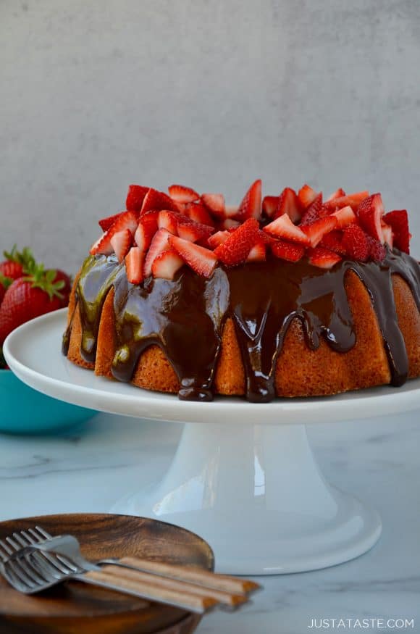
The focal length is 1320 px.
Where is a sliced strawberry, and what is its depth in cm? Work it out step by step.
Location: (371, 216)
Edges: (369, 195), (375, 239)
Size in the image = sqrt((375 - 369)**2 + (239 - 195)**2) = 44 px
Physical size ~ 2.9 cm
Distance from the camera = focal length * physical size / size in the image = 1320 * 2.9 / 44 = 87.0 cm
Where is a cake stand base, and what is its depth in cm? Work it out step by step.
Location: (258, 499)
Edges: (166, 473), (377, 538)
Size in the image = sqrt((377 - 166)**2 + (538 - 473)**2) = 221 px
Physical size ~ 14.4 cm
Distance from the camera = focal length * physical size / size in the image = 1320 * 14.4 / 221 = 86.0 cm
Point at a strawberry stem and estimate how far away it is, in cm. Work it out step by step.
Location: (45, 281)
Edges: (31, 271), (62, 295)
Size in the image = sqrt((62 - 31)**2 + (295 - 271)**2) = 39 px
Physical size ~ 3.3 cm
Distance from the camera = focal length * physical size / size in the image = 1320 * 3.3 / 39 = 111.7 cm
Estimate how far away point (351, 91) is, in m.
1.39
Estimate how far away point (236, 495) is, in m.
0.85
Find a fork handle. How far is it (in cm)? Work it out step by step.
Location: (192, 574)
Edges: (115, 561), (257, 589)
Size in the image = sqrt((257 - 115)**2 + (589 - 561)**2) = 145 px
Physical size ~ 7.1 cm
Distance from the camera = focal length * physical size / size in the image = 1320 * 7.1 / 145 = 64.6 cm
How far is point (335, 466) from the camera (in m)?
0.99
